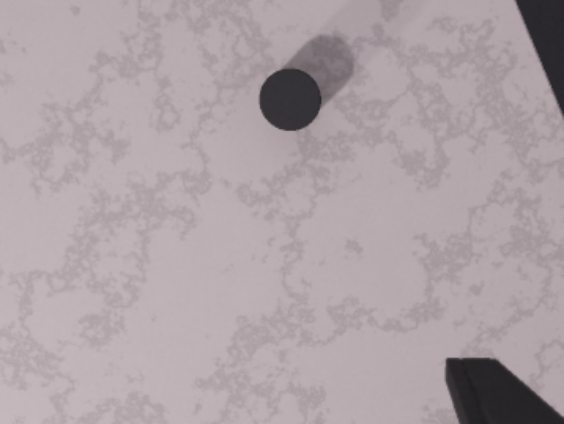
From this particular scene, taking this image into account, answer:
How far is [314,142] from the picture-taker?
1.327ft

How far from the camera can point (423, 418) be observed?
453 millimetres

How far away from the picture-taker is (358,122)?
399mm

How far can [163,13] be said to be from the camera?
1.275ft

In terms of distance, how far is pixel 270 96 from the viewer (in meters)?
0.353

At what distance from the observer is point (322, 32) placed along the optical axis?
1.264 ft

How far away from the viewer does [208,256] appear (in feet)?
1.410

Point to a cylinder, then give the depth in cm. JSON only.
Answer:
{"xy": [290, 100], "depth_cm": 35.3}

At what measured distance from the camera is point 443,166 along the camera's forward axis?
40.4cm
